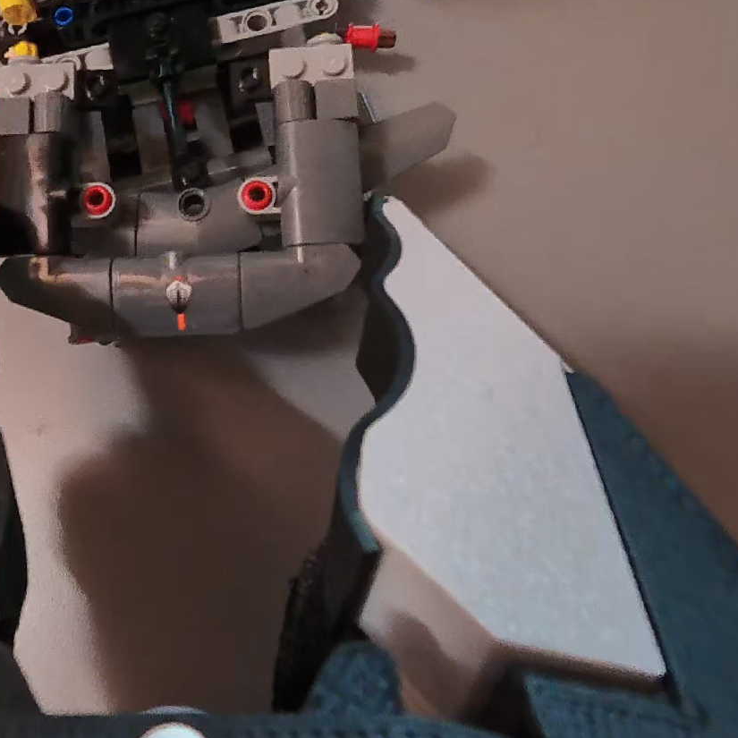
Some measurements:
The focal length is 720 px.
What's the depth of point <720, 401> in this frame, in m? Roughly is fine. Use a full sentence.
Seen from the camera, point <720, 401> lies at a depth of 0.19 meters.
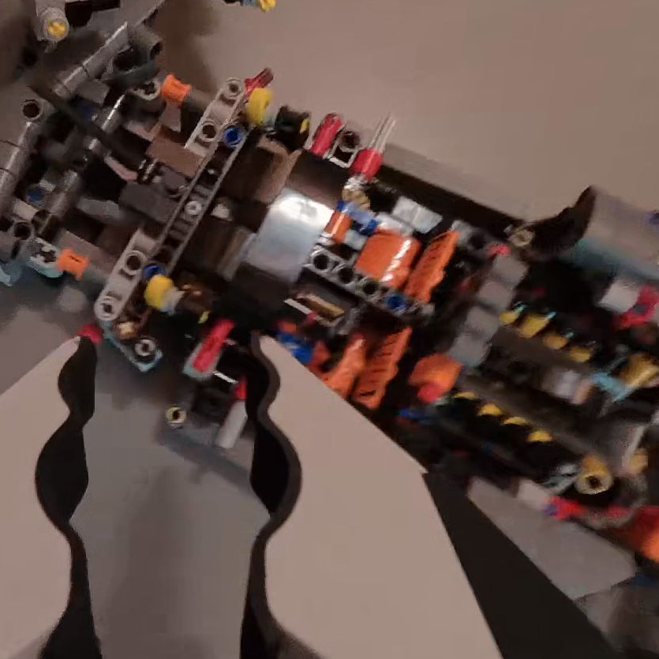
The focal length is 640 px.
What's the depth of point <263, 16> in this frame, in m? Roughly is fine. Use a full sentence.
Seen from the camera, point <263, 16> lies at a depth of 0.25 meters.
